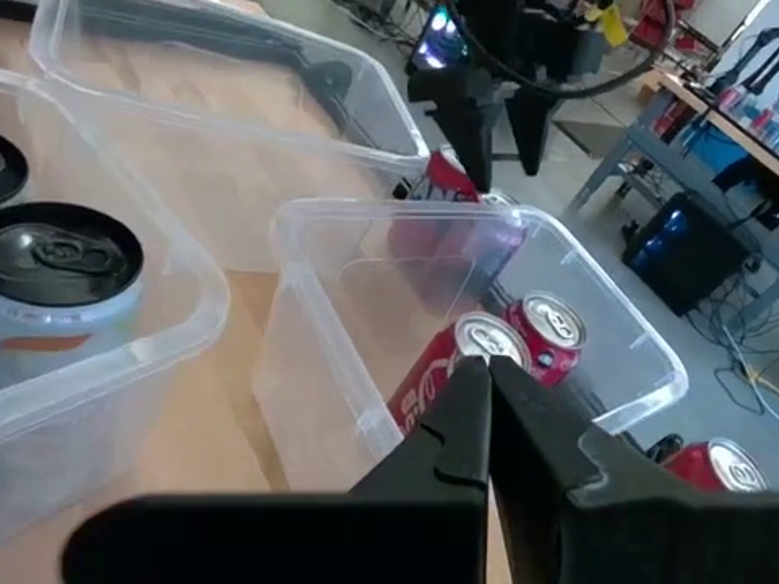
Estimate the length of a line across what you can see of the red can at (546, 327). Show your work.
Physical span ≈ 6.4 cm
Endpoints: (531, 294), (568, 372)
Span in the image = √((568 − 531)² + (372 − 294)²) = 86 px
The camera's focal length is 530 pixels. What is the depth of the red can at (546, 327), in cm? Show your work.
Distance = focal length × physical span ÷ span in the image = 530 × 6.4 ÷ 86 = 39.4 cm
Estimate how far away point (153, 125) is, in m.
0.310
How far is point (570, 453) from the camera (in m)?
0.067
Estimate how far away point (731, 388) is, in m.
2.496
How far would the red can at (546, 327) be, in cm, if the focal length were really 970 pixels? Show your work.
Distance = focal length × physical span ÷ span in the image = 970 × 6.4 ÷ 86 = 72.2 cm
